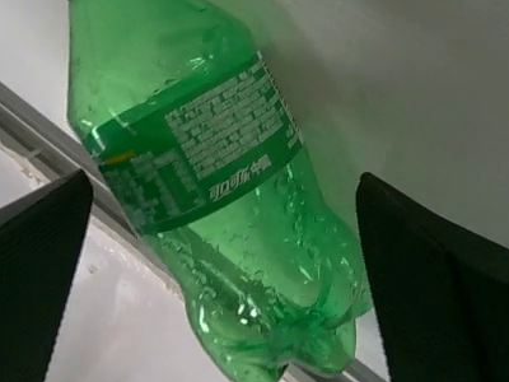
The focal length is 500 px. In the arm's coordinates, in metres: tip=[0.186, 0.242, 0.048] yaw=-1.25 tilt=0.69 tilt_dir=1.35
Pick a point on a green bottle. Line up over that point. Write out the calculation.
Green bottle: pixel (180, 113)
Spot straight below the gripper: (222, 184)
Error right in the picture ≈ -0.006 m
Error up in the picture ≈ 0.027 m
Picture right, in the arm's axes = (cos(yaw), sin(yaw)) = (cos(-1.25), sin(-1.25)) = (0.315, -0.949)
Picture up, in the arm's axes = (-sin(yaw), cos(yaw)) = (0.949, 0.315)
Move = error right × picture right + error up × picture up = -0.006 × (0.315, -0.949) + 0.027 × (0.949, 0.315) = (0.024, 0.014) m
Goal = tip + move = (0.186, 0.242) + (0.024, 0.014) = (0.210, 0.256) m
Length of the move = √(0.024² + 0.014²) = 0.028 m
Lined up to begin with (within 0.02 m)? 0.028 ≥ 0.02, so no
